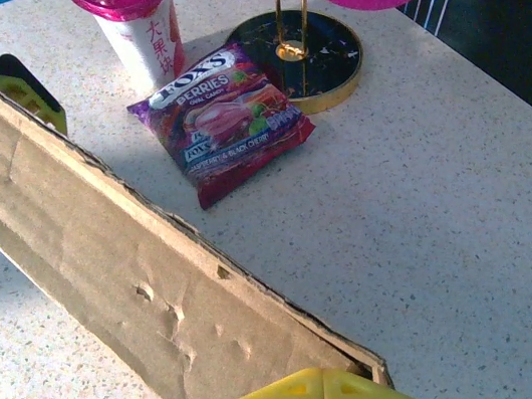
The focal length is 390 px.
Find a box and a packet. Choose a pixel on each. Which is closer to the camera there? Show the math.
Box: pixel (202, 330), depth ≈ 13.5 cm
Packet: pixel (220, 119), depth ≈ 34.7 cm
Depths: 13.5 < 34.7
Closer to the camera: box
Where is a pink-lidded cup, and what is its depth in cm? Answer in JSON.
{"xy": [140, 28], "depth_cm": 35.4}
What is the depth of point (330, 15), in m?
0.489
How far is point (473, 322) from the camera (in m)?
0.306
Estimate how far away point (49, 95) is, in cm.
25.3
